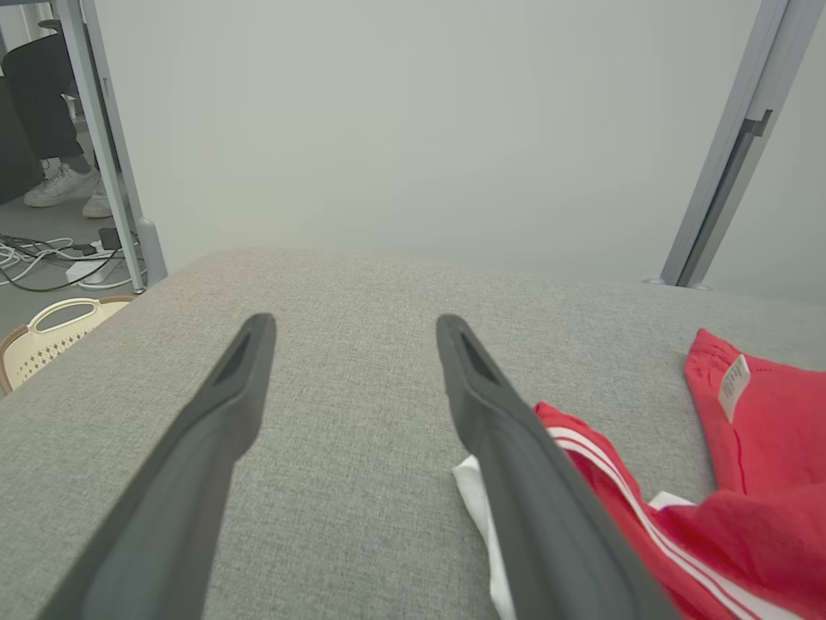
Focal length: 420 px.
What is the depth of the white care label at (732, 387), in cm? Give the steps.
Physical span ≈ 3.0 cm
Opposite edges: (723, 408), (745, 359)
Span in the image = √((745 - 723)² + (408 - 359)²) = 54 px
Distance = focal length × physical span / span in the image = 420 × 3.0 / 54 = 23.3 cm
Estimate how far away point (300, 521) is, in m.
0.192
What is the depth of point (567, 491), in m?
0.061
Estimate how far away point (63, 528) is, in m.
0.193
